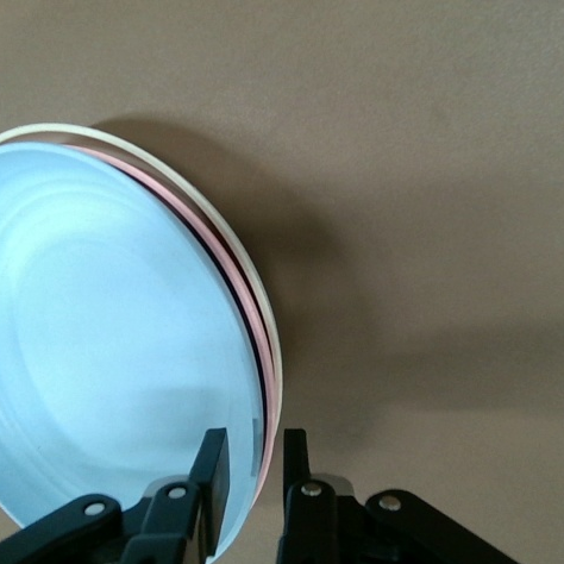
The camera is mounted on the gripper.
The off-center distance of the beige plate near [57, 126] from the gripper centerline is 9.0 cm left.
The off-center distance of the pink plate near [223, 251] from the gripper centerline is 1.2 cm left.
According to the wrist camera, the beige plate near [57, 126] sits relative to the claw's center line at 12.6 cm up.
The approach-axis offset between the TCP and the beige plate near [57, 126] is 5.7 cm.
The fingertips would draw level with the pink plate near [223, 251] after a forward move of 1.2 cm.
